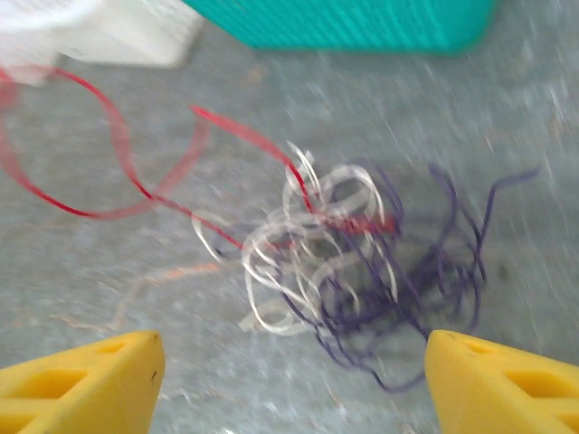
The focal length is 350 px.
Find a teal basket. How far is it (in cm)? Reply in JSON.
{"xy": [443, 26], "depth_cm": 19.4}
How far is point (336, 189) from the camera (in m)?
0.230
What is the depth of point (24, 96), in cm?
51.0
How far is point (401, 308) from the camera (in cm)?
18.9
